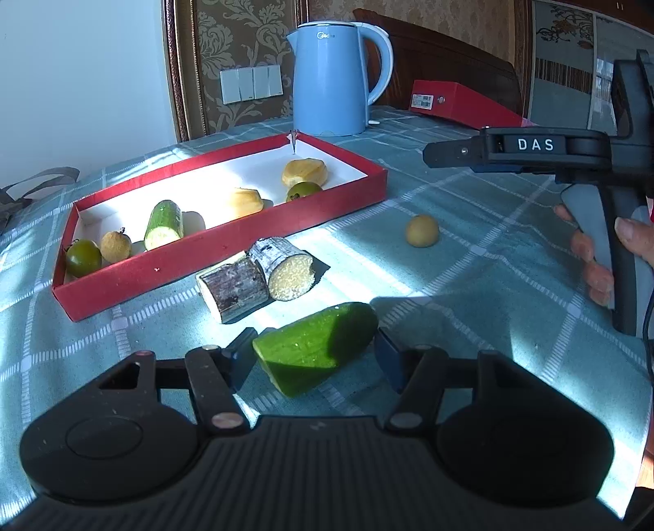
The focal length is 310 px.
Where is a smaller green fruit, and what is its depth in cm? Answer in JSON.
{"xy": [303, 188], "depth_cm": 26.2}
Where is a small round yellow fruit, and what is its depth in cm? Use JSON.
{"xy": [423, 227], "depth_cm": 23.6}
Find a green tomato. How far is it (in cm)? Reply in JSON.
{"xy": [82, 255], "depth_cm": 19.7}
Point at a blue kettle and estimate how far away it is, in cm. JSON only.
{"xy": [332, 100], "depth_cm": 51.4}
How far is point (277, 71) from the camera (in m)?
0.704
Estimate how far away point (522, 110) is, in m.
1.931
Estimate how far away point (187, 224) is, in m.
0.276
